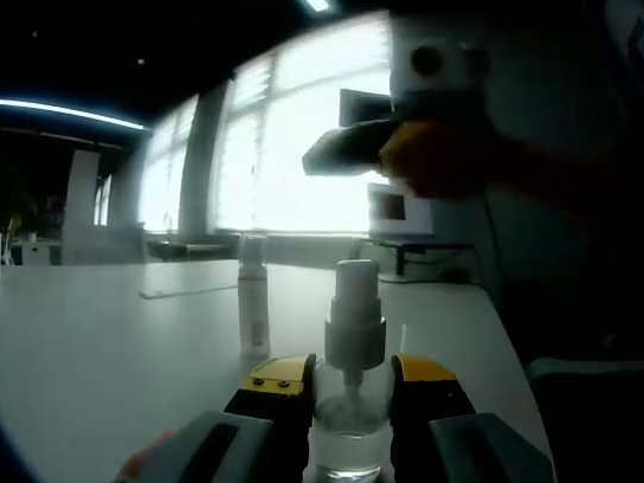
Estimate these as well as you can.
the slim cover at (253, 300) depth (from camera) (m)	0.23
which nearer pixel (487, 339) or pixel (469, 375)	pixel (469, 375)
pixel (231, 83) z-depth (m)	2.31
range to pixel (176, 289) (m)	0.49
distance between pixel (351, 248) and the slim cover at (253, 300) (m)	1.30
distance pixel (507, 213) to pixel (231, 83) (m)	2.87
